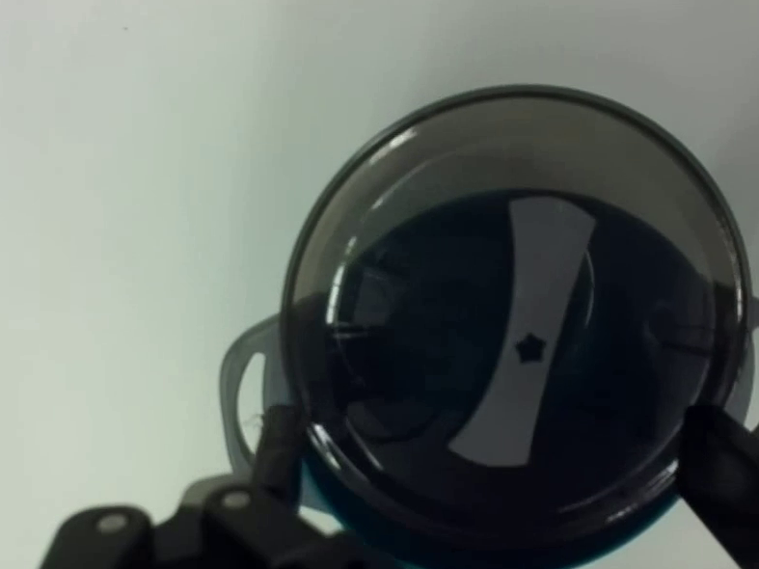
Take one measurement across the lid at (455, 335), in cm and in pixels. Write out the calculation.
True span ≈ 11.0 cm
Edge pixels: (285, 351), (743, 308)
Apparent span = √((743 - 285)² + (351 - 308)²) = 460 px
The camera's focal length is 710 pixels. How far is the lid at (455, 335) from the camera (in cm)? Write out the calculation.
Depth = focal length · true span / apparent span = 710 · 11.0 / 460 = 17.0 cm
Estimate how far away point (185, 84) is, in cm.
22.9
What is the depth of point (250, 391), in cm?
18.8
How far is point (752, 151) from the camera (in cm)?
23.7
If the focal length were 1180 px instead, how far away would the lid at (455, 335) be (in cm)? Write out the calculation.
Depth = focal length · true span / apparent span = 1180 · 11.0 / 460 = 28.2 cm
